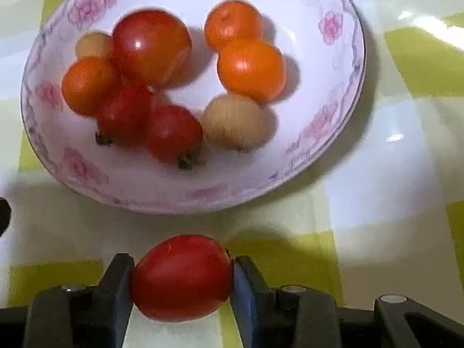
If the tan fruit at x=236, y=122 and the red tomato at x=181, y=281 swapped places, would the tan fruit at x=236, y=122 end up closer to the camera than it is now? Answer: Yes
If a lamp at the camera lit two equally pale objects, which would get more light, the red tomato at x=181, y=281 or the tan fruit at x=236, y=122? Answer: The red tomato
